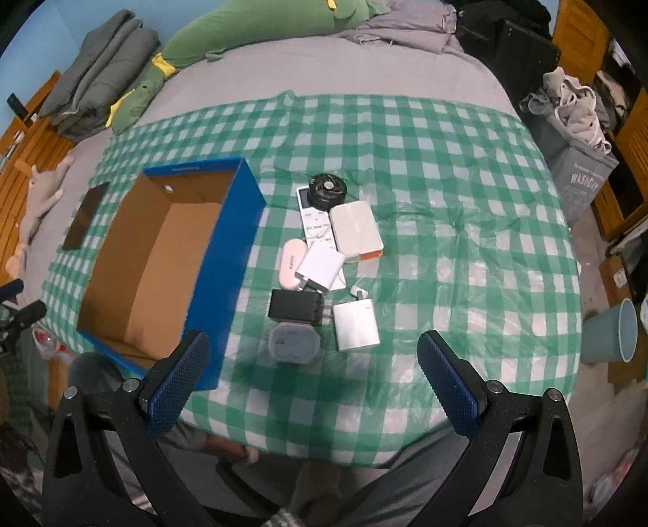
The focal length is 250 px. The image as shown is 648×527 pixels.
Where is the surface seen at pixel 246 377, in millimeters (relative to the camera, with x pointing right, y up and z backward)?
(-90, -154, -306)

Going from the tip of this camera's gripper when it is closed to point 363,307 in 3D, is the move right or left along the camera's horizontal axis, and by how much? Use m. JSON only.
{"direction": "right", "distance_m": 0.060}

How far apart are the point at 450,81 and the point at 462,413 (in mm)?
757

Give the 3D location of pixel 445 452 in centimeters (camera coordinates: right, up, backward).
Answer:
(15.4, -22.0, -19.8)

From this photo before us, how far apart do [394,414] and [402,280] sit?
0.18 metres

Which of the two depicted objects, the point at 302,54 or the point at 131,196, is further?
the point at 302,54

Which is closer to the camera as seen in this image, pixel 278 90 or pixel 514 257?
pixel 514 257

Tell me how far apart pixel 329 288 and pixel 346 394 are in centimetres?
13.7

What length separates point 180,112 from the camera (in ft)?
1.94

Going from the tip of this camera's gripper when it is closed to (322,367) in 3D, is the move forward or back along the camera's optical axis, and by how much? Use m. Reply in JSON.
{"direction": "forward", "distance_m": 0.168}

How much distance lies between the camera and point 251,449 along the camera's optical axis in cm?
56.3

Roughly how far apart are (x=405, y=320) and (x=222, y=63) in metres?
1.02

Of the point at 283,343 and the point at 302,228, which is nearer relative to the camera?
the point at 283,343

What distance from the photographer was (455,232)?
0.33 m

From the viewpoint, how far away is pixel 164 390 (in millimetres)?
66

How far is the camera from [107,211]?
50.1 centimetres

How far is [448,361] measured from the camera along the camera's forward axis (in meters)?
0.08

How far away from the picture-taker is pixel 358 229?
34.3 cm

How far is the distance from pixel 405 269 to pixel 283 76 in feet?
2.06

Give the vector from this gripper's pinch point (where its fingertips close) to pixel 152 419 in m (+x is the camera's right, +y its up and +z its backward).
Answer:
(-0.053, -0.014, 0.073)

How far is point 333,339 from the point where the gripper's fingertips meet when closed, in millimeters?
192

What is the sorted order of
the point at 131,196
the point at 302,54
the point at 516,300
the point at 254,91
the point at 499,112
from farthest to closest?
1. the point at 302,54
2. the point at 254,91
3. the point at 499,112
4. the point at 131,196
5. the point at 516,300

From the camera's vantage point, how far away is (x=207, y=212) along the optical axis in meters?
0.42

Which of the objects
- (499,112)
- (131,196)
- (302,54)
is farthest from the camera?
(302,54)

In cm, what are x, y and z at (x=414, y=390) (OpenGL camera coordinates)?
(12.5, -15.8, -26.3)

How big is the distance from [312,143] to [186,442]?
2.276 ft

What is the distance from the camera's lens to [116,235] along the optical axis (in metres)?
0.32
